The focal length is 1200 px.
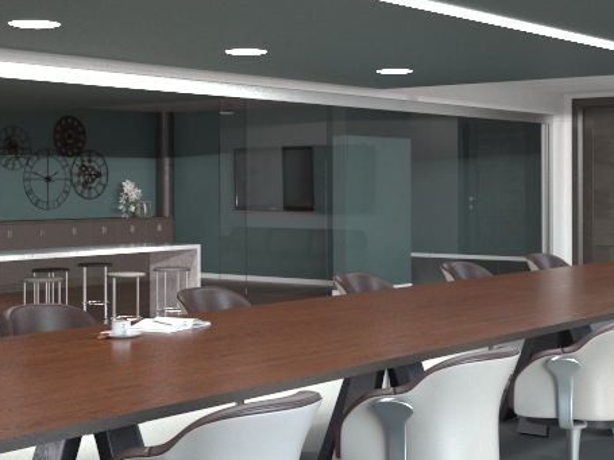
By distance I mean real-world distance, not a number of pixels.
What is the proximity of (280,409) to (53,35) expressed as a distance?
4.13m

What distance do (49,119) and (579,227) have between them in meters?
6.56

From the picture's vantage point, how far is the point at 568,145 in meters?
12.7

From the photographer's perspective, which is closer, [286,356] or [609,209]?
[286,356]

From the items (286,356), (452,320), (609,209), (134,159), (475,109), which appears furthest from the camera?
(134,159)

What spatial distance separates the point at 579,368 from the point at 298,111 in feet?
17.5

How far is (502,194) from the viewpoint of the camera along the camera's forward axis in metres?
11.9

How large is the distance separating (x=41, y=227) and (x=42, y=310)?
9.61m

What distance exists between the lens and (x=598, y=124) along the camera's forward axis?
12.5 meters

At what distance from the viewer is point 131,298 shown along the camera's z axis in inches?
515

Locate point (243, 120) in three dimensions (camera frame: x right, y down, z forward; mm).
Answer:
(-466, -804, 8771)

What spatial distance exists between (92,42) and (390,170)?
4.18 meters

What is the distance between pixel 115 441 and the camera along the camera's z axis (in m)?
3.52

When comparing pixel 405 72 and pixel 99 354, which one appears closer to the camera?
pixel 99 354

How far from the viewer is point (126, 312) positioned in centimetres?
1169

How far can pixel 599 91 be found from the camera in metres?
12.2

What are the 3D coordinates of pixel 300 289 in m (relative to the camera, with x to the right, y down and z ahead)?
(-0.05, 0.46, 9.33)

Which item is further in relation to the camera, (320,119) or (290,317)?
(320,119)

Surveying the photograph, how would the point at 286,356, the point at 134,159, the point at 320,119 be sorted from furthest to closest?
1. the point at 134,159
2. the point at 320,119
3. the point at 286,356

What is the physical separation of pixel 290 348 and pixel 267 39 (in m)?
2.97

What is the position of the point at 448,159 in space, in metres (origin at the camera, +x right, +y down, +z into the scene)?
(1.31, -0.65, 11.04)

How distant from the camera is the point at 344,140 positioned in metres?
9.75

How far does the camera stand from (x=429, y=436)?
11.3ft
